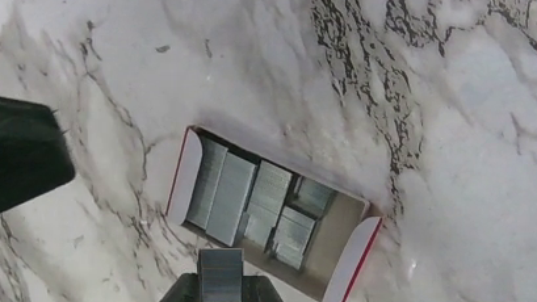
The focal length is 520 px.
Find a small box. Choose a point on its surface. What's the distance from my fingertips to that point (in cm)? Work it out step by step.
Where the fingertips would meet: pixel (222, 282), depth ~ 14.9 cm
Small box: pixel (303, 230), depth ~ 18.1 cm
Ahead = object depth - fingertip depth = 18.1 - 14.9 = 3.2 cm
Right of the fingertips ~ 2.7 cm
Down from the fingertips ~ -1.4 cm
Straight-line distance = sqrt(ahead**2 + right**2 + down**2) = sqrt(3.2**2 + 2.7**2 + (-1.4)**2) = 4.4 cm
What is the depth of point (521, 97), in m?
0.141
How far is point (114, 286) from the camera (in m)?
0.244
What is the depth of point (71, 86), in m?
0.217
